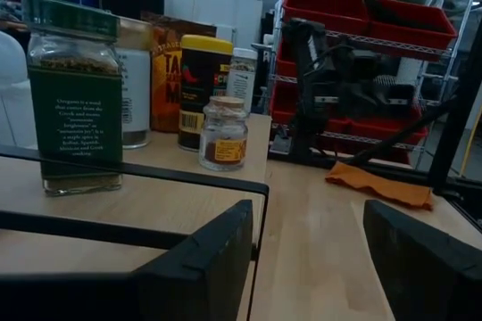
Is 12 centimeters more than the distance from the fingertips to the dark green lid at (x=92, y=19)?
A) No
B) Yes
A)
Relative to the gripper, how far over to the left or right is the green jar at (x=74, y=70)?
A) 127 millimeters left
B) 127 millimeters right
A)
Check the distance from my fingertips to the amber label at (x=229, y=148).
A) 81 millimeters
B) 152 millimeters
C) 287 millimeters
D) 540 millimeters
B)
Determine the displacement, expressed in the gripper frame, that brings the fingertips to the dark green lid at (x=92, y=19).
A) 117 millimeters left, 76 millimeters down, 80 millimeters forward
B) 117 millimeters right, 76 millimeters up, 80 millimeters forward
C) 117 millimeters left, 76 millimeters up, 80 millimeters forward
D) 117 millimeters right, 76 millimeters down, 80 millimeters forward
C)
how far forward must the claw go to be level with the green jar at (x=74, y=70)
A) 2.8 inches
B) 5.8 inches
A)
